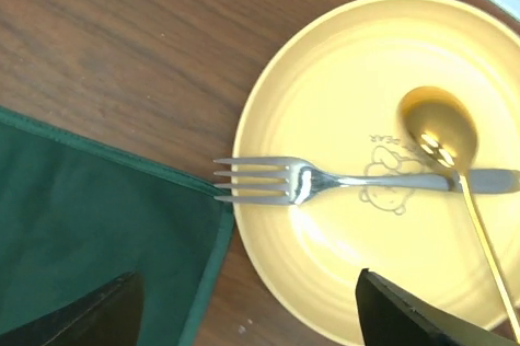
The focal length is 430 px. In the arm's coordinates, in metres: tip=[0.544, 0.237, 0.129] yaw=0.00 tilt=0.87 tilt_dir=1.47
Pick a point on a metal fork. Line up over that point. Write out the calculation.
Metal fork: at (301, 181)
Where the gripper would land: (228, 257)
Gap right in the image ~ 0.039 m
Gap up in the image ~ 0.044 m
Image right, in the arm's axes = (cos(yaw), sin(yaw)) = (cos(0.00), sin(0.00)) = (1.000, 0.000)
Image up, in the arm's axes = (-sin(yaw), cos(yaw)) = (0.000, 1.000)
Move = gap right * image right + gap up * image up = 0.039 * (1.000, 0.000) + 0.044 * (0.000, 1.000) = (0.039, 0.044) m
New position = tip + move = (0.544, 0.237) + (0.039, 0.044) = (0.583, 0.281) m
Distance to move = sqrt(0.039**2 + 0.044**2) = 0.059 m
Lined up already (within 0.02 m)? 0.059 >= 0.02, so no
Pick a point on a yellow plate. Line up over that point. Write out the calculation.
Yellow plate: at (325, 96)
Where the gripper would land: (228, 257)
Gap right in the image ~ 0.055 m
Gap up in the image ~ 0.094 m
Image right, in the arm's axes = (cos(yaw), sin(yaw)) = (cos(0.00), sin(0.00)) = (1.000, 0.000)
Image up, in the arm's axes = (-sin(yaw), cos(yaw)) = (0.000, 1.000)
Move = gap right * image right + gap up * image up = 0.055 * (1.000, 0.000) + 0.094 * (0.000, 1.000) = (0.055, 0.094) m
New position = tip + move = (0.544, 0.237) + (0.055, 0.094) = (0.599, 0.331) m
Distance to move = sqrt(0.055**2 + 0.094**2) = 0.109 m
Lined up already (within 0.02 m)? 0.109 >= 0.02, so no
